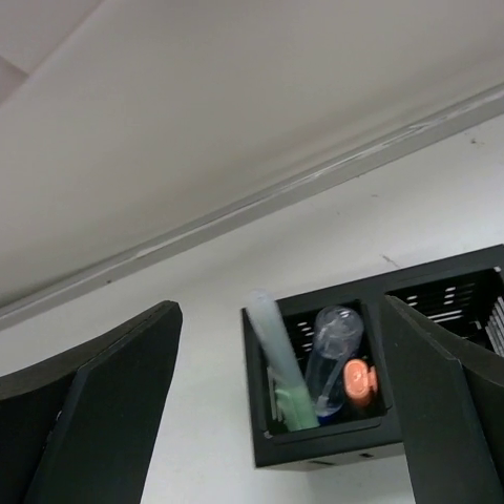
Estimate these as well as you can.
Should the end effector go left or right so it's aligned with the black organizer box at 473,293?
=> Pretty sure it's right.
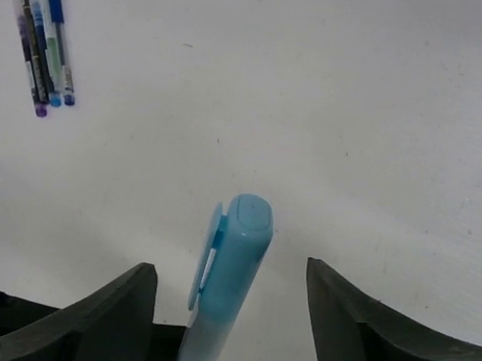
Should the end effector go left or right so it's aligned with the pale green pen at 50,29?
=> Pretty sure it's left.
